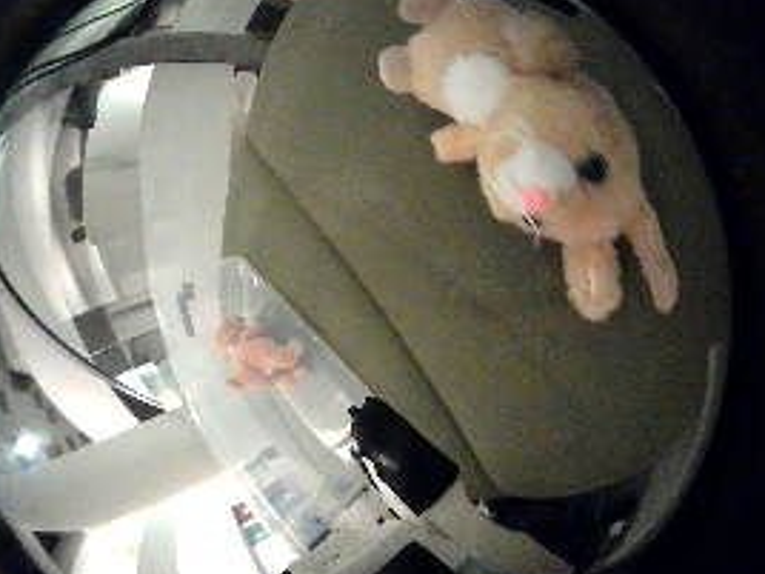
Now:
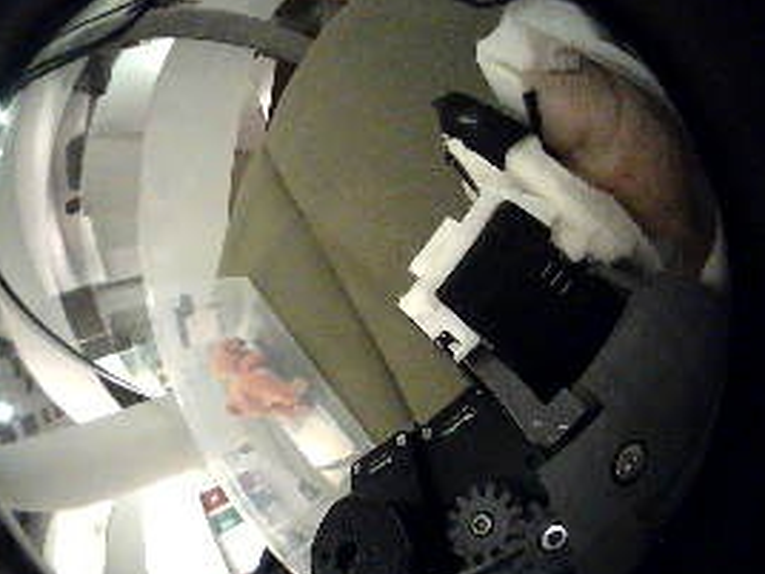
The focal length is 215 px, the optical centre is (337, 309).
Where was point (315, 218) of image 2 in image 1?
[296, 184]
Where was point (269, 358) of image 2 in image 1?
[269, 329]
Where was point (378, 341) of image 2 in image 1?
[367, 284]
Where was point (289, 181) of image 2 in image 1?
[272, 160]
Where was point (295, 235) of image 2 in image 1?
[282, 207]
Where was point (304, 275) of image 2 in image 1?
[294, 242]
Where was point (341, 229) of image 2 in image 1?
[319, 186]
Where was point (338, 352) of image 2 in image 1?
[333, 310]
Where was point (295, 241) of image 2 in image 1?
[283, 212]
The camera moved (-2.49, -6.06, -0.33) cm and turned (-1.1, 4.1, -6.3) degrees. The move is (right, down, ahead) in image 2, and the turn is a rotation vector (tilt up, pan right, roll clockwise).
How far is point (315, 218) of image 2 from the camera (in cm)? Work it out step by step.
Match in image 1: (296, 184)
Lens distortion: too large to triangulate
Depth ~ 24.6 cm
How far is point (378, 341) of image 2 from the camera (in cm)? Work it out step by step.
Match in image 1: (367, 284)
Lens distortion: small
With the camera's turn undone = (367, 284) rotated by (1.1, -4.1, 6.3) degrees = (354, 283)
Shift in y = 283 - 341 = -58 px
Pixels from centre = 283 - 309 = -26 px
Depth = (focal length * move down - pixels from centre * move ahead) / shift = (215 * (-6.06) - (-26) * (-0.33)) / (-58) = (-1302.9 - 8.58) / (-58) = -1311.48 / (-58) = 22.6 cm
